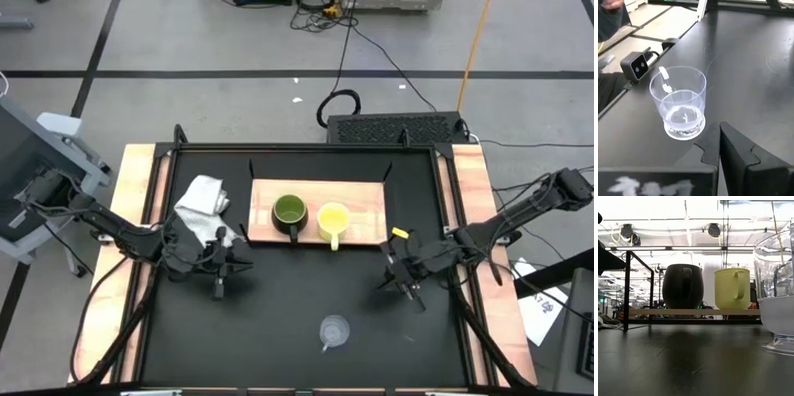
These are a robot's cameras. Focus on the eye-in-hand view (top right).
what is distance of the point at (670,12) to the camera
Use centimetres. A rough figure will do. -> Approximately 294cm.
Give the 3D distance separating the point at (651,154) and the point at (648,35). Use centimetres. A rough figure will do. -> Approximately 238cm.
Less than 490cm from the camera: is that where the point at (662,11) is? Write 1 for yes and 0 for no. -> 1
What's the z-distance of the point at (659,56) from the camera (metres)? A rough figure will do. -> Approximately 0.43m.
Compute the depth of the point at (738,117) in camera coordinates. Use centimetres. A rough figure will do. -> Approximately 29cm.
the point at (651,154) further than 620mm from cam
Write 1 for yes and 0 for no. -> 0
